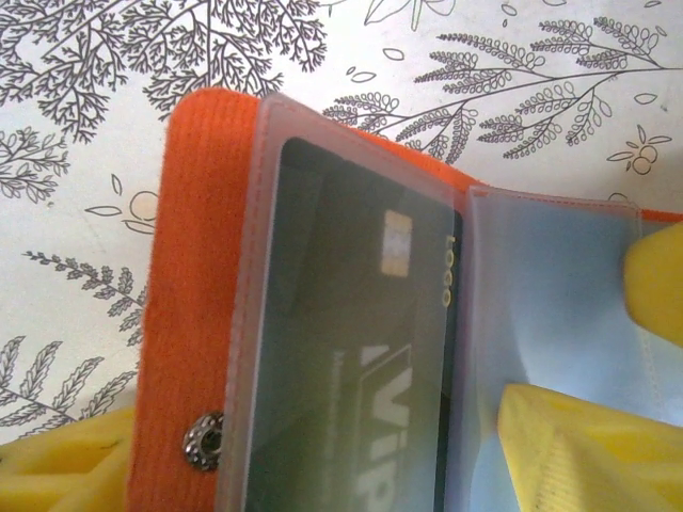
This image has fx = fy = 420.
Input: how far away is the dark credit card seen at [352, 353] from the camera in this shot
[A] 4.6 centimeters
[B] 10.3 centimeters
[C] 6.9 centimeters
Output: C
Input: Depth estimate for the spot at pixel [488, 258], please.
[A] 17.7 centimeters
[B] 9.3 centimeters
[C] 33.9 centimeters
[D] 4.9 centimeters
Output: B
Input: In this picture, how far from the camera is the card holder seen at [197, 277]?
[A] 5.7 centimeters
[B] 11.7 centimeters
[C] 2.7 centimeters
[D] 24.1 centimeters
Output: A
Input: How far does the spot at pixel [200, 277] lie from the point of view of this shot?
[A] 9.6 centimeters
[B] 5.7 centimeters
Output: B
Input: Camera distance of the spot at pixel [508, 379]?
[A] 6.3 centimeters
[B] 4.2 centimeters
[C] 9.4 centimeters
Output: C
Input: For this photo, is the spot at pixel [3, 157] or the spot at pixel [367, 436] closer to the camera?
[A] the spot at pixel [3, 157]
[B] the spot at pixel [367, 436]
Output: B
Input: Report the depth value at the spot at pixel [458, 361].
[A] 55.6 centimeters
[B] 16.6 centimeters
[C] 30.4 centimeters
[D] 9.1 centimeters
Output: D
